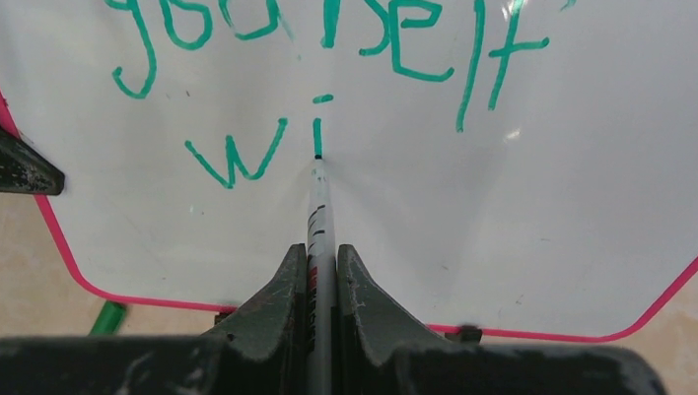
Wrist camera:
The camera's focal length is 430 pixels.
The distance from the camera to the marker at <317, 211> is 162 mm.
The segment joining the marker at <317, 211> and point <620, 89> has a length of 128 mm.
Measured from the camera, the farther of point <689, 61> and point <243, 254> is point <243, 254>.
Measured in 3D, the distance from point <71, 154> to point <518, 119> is 199 mm.
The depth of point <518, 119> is 178 mm.
